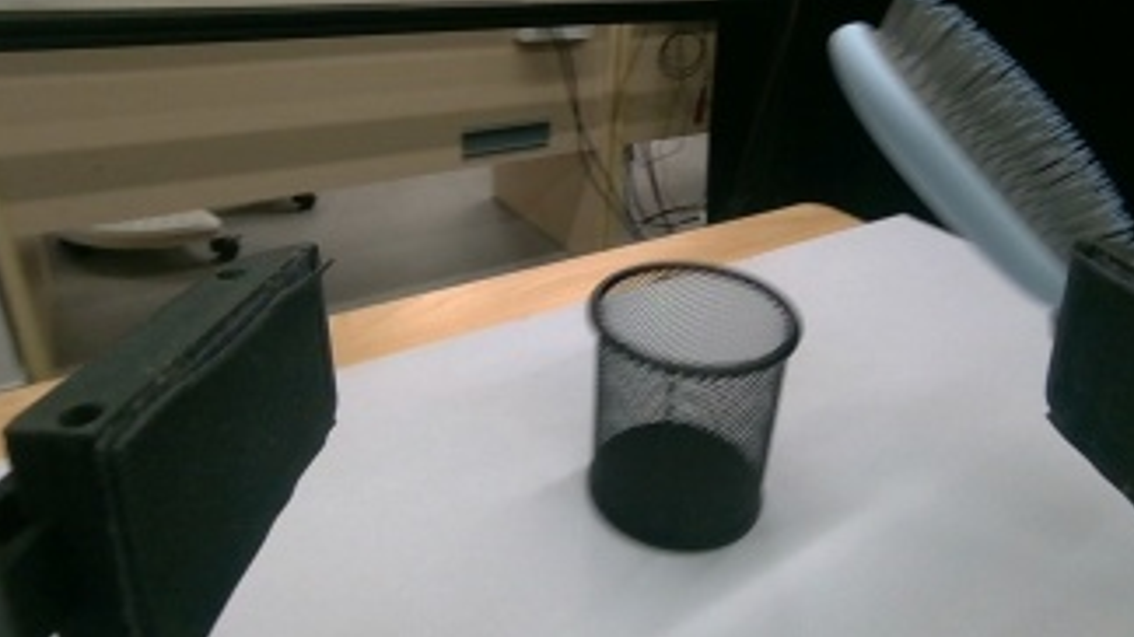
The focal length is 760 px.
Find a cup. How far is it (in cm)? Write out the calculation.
Pixel: (694, 323)
Edge pixels: (694, 264), (694, 547)
Apparent size = 547 - 264 = 283 px
Actual size ≈ 12.4 cm
Depth = focal length × actual size / apparent size = 760 × 12.4 / 283 = 33.3 cm
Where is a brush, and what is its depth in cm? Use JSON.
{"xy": [971, 131], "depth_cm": 23.1}
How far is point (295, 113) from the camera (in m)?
1.37
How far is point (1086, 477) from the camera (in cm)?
38.6
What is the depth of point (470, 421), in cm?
39.6
